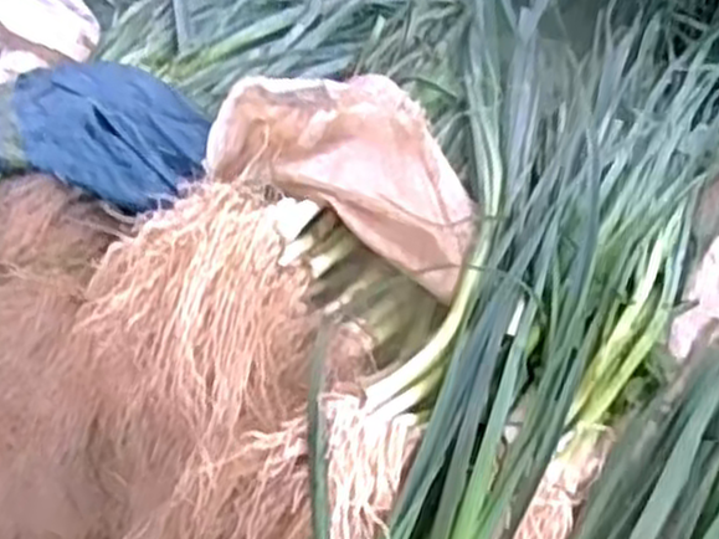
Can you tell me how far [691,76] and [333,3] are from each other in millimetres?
370

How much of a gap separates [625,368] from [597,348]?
0.077 ft

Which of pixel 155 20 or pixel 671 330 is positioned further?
pixel 155 20

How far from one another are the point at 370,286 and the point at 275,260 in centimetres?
8.2

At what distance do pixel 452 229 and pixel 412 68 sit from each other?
19.3 cm

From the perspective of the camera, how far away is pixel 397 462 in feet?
1.933

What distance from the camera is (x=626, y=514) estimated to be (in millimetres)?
614

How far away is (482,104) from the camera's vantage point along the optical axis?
2.779ft

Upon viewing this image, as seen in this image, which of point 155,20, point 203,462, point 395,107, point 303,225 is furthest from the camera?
point 155,20

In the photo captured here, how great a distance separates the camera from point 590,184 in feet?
2.575

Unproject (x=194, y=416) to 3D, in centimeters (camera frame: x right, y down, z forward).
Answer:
(-9.9, 8.8, 59.0)

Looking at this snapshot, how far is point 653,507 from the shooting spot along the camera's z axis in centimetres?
61.6

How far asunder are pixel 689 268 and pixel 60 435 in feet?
1.540

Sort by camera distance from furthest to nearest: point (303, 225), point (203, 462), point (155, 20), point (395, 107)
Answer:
point (155, 20)
point (395, 107)
point (303, 225)
point (203, 462)

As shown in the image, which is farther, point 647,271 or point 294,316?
point 647,271

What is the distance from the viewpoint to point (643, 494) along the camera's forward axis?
624 millimetres

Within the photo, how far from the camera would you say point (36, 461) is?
0.705 metres

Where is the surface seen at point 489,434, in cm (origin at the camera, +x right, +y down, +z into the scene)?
(8.0, 10.1, 60.9)

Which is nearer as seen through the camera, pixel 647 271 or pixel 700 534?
pixel 700 534

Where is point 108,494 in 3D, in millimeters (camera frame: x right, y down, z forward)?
(-175, 157, 684)

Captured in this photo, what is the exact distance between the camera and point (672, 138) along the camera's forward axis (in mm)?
857

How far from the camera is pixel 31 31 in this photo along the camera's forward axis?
3.487 feet

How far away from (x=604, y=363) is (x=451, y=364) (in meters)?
0.105
